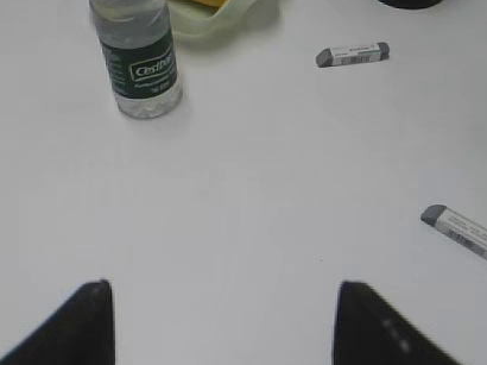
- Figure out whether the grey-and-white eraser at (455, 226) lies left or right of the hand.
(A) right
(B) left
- A
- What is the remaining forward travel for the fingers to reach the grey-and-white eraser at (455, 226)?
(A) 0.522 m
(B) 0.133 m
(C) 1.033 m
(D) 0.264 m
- D
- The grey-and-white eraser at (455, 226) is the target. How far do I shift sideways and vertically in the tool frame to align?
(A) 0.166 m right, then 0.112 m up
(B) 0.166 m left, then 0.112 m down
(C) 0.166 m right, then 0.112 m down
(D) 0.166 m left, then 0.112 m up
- C
